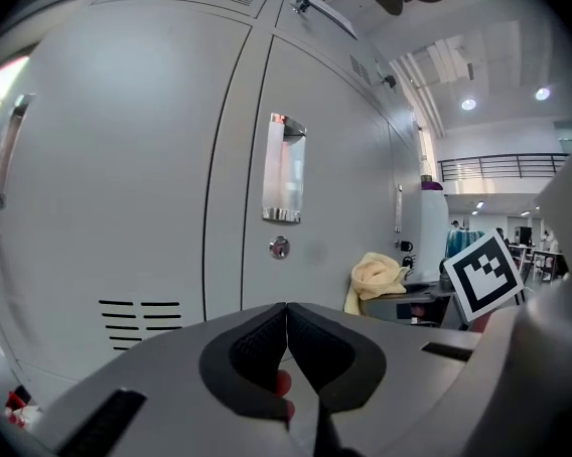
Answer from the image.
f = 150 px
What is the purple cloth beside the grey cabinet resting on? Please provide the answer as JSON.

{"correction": "The cloth beside the cabinet is pale yellow, not purple.", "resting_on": "a dark surface, over whose edge it partly hangs"}

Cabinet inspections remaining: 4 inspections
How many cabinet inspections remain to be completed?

4 inspections

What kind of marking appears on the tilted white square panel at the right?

It bears a black-and-white, blocky fiducial marker pattern.

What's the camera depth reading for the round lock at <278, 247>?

about 13.9 centimetres

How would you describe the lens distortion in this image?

Strong wide-angle, fisheye-like distortion

